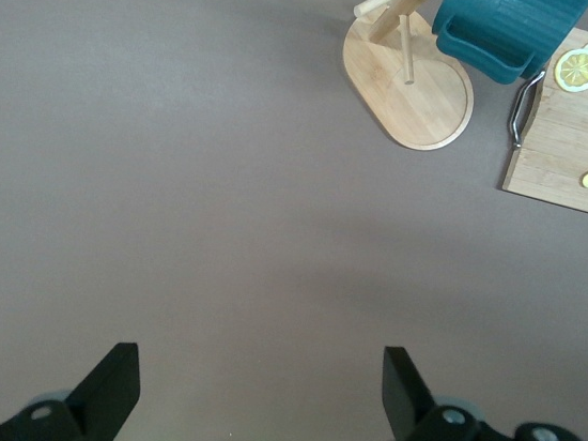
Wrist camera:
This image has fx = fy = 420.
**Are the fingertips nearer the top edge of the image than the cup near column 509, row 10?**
no

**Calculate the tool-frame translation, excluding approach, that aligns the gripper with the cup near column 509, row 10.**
right by 18.4 centimeters / up by 20.7 centimeters

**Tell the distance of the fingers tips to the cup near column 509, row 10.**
32.9 centimeters

